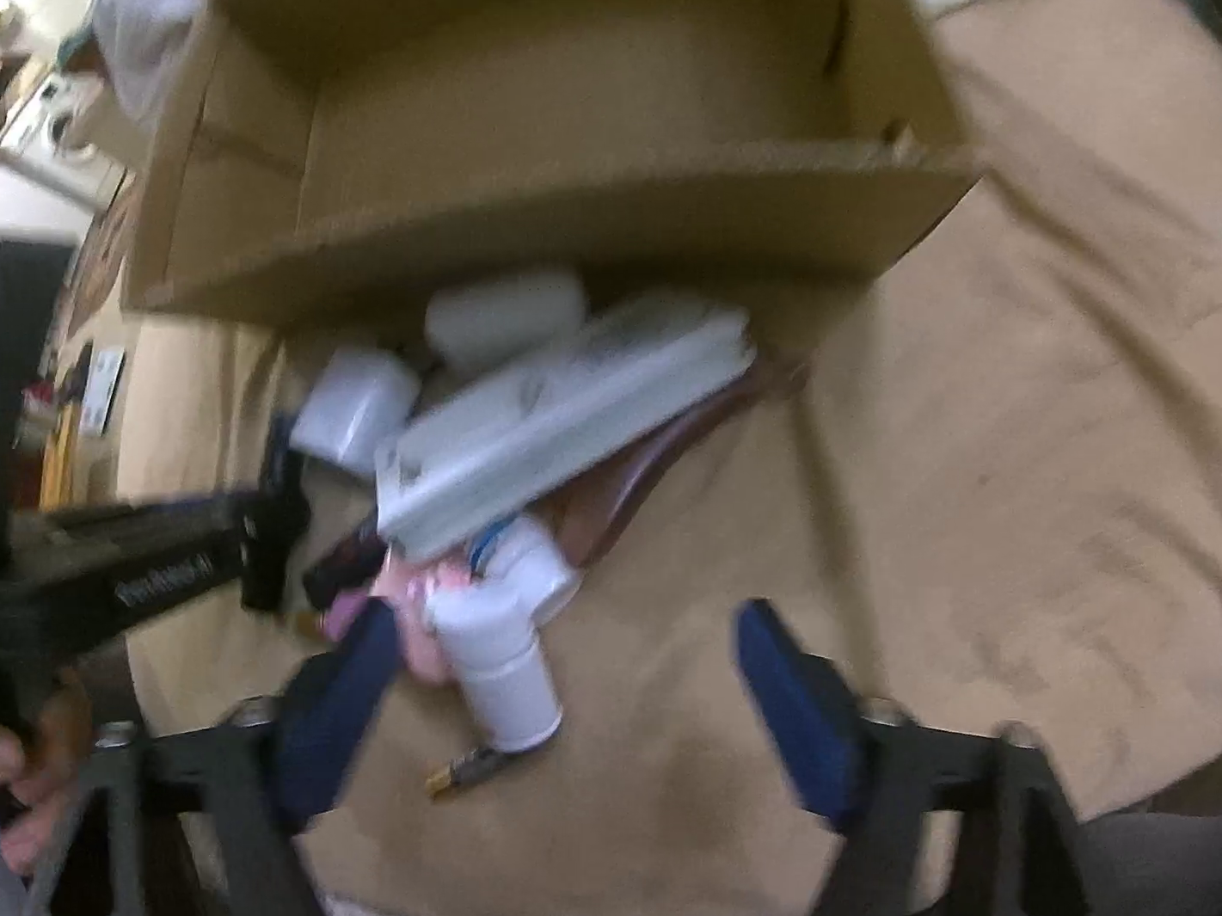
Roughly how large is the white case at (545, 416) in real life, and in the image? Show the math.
Actual size ~ 12.0 cm
Opposite edges: (378, 518), (725, 308)
Size in pixels = sqrt((725 - 378)**2 + (518 - 308)**2) = 406 px
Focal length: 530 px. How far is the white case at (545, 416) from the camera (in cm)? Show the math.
Distance from the camera = focal length * actual size / size in pixels = 530 * 12.0 / 406 = 15.7 cm
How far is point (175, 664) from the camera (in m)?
0.217
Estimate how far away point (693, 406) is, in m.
0.160
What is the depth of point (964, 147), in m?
0.075
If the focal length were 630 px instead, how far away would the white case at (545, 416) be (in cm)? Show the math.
Distance from the camera = focal length * actual size / size in pixels = 630 * 12.0 / 406 = 18.6 cm
